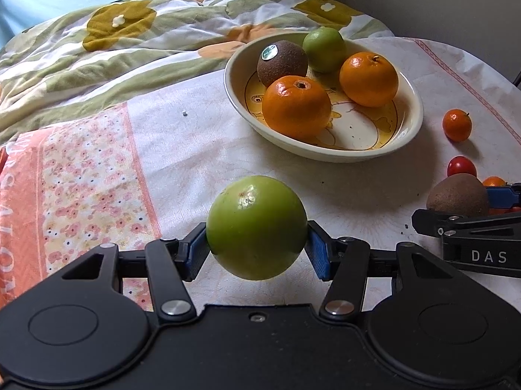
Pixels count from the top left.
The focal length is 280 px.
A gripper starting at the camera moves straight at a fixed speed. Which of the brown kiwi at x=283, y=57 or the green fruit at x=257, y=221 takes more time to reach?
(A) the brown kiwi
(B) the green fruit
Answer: (A)
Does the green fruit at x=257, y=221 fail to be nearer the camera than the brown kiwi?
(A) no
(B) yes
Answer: (A)
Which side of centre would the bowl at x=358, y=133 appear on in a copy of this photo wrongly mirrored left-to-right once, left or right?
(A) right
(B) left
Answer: (B)
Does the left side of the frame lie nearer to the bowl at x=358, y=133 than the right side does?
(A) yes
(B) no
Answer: (B)
